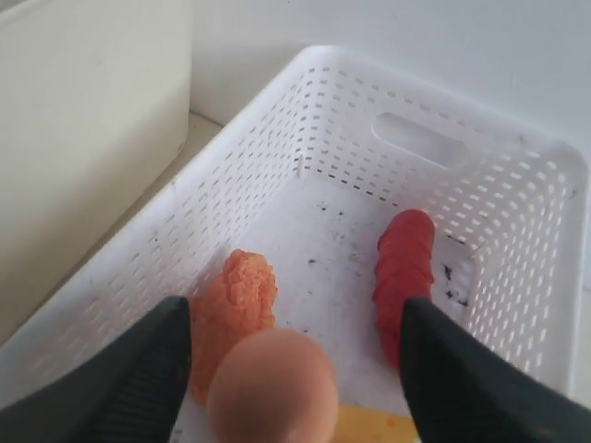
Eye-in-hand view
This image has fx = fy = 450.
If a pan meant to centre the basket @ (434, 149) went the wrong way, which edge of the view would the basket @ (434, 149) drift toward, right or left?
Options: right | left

right

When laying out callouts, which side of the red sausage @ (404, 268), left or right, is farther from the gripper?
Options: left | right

right

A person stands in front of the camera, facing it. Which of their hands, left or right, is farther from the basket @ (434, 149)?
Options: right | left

right

